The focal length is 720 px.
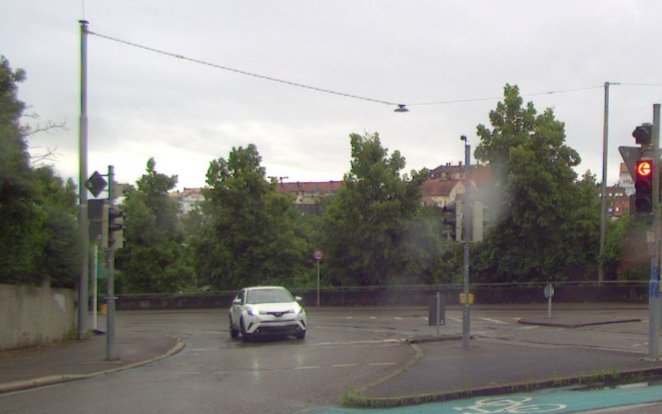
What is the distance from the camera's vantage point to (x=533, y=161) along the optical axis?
1271 inches

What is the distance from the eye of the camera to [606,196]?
33.0 metres

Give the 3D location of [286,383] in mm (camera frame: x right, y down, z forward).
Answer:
(-614, 2416, 10260)

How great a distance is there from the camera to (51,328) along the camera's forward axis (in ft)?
66.6

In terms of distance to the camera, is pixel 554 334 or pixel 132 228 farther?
pixel 132 228

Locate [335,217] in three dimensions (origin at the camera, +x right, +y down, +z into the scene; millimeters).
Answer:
(316, 586, 39805)

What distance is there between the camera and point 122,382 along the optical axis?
36.6ft

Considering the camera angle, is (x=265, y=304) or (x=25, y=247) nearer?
(x=25, y=247)

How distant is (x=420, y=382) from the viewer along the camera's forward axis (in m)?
8.86

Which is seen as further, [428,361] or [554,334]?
[554,334]

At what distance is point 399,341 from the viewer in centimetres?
1612

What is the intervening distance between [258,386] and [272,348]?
616 centimetres

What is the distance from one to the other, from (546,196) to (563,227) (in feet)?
5.27

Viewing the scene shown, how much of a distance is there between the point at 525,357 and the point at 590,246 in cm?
2212

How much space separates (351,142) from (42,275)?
962 inches

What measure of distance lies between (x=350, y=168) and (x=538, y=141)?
11.9 m

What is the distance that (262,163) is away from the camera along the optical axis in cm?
4727

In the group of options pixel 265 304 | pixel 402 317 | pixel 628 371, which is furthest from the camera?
pixel 402 317

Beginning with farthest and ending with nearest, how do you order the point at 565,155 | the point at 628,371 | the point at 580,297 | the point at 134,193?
the point at 134,193
the point at 565,155
the point at 580,297
the point at 628,371

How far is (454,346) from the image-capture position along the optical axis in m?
14.4

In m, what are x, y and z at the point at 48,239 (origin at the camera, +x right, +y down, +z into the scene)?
(-6.91, 0.81, 19.03)

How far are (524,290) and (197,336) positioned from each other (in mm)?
16990

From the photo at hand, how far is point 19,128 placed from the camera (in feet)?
59.0
